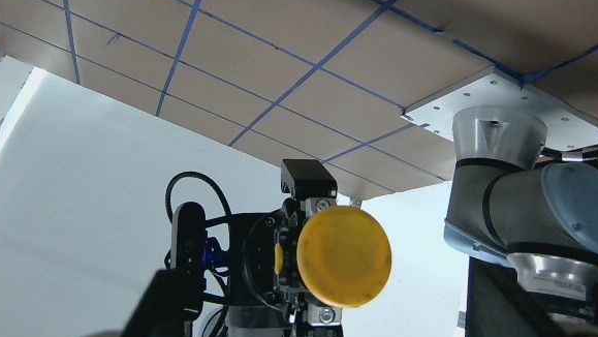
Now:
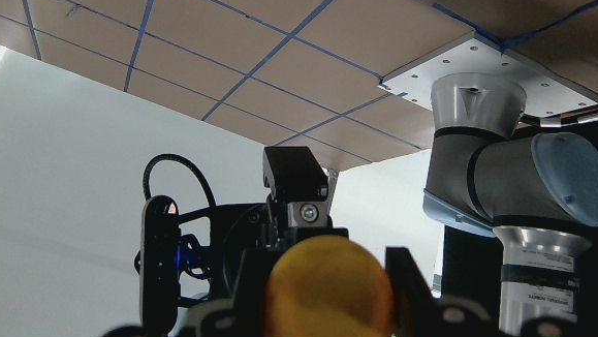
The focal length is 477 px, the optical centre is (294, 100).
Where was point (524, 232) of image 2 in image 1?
[537, 259]
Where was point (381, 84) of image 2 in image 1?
[404, 114]
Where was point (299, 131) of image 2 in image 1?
[323, 159]
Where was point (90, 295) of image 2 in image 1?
[114, 314]
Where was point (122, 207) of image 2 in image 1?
[148, 228]
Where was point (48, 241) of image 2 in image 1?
[76, 259]
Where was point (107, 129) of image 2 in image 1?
[138, 152]
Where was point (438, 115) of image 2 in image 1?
[459, 146]
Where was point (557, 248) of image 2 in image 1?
[570, 276]
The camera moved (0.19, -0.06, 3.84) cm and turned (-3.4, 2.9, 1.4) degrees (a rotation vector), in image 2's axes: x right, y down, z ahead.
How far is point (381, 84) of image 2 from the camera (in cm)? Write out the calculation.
In image 1: (404, 114)
Lens distortion: small
Corrected for the turn = (404, 114) rotated by (3.4, -2.9, -1.4) degrees = (379, 83)
Shift in x = 379 - 381 = -2 px, too small to triangulate
Depth ~ 87.7 cm
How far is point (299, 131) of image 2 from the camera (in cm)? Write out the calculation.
In image 1: (323, 159)
Lens distortion: small
Corrected for the turn = (323, 159) rotated by (3.4, -2.9, -1.4) degrees = (300, 130)
Shift in x = 300 - 299 = 1 px, too small to triangulate
Depth ~ 131.6 cm
